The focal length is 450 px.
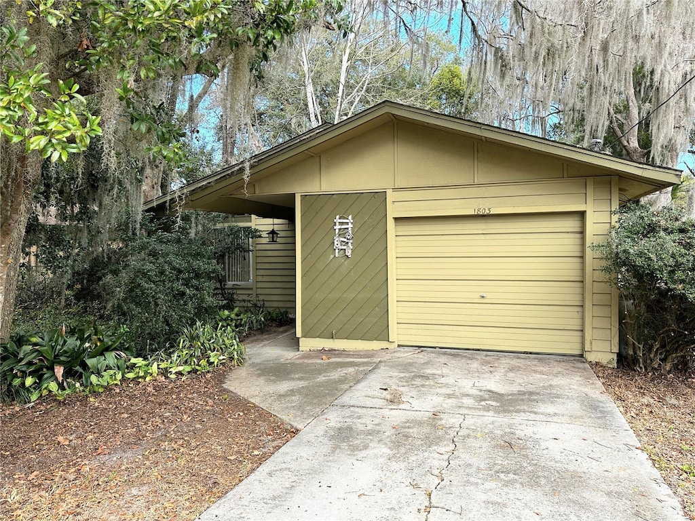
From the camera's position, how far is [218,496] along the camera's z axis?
8.67 ft

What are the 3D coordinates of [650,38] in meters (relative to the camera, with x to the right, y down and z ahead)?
(5.31, -3.89, 7.80)

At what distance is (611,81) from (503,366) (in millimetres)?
6417

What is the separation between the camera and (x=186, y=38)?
3854 millimetres

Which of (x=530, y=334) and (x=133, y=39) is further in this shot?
(x=530, y=334)

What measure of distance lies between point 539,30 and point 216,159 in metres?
10.3

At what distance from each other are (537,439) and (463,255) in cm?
329

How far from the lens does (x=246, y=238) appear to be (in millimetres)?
9672

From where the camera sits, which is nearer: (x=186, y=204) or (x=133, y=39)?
(x=133, y=39)

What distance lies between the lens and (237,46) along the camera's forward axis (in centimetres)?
443

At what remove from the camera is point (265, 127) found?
56.5 ft

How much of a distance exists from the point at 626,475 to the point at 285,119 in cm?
1700

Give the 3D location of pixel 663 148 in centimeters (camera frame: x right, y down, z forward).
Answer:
(659, -234, 930)

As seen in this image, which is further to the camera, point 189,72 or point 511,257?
point 511,257

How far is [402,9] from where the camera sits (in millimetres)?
6957

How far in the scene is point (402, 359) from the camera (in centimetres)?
588

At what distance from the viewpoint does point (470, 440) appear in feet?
10.9

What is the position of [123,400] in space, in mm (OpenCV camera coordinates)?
(-2261, 1417, 4504)

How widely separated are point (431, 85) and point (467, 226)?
1356 centimetres

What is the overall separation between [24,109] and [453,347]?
18.0 feet

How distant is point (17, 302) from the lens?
7.75 metres

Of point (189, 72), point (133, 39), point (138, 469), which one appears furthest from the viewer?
point (189, 72)

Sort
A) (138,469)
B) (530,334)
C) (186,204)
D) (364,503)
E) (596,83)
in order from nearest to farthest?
(364,503) < (138,469) < (530,334) < (186,204) < (596,83)
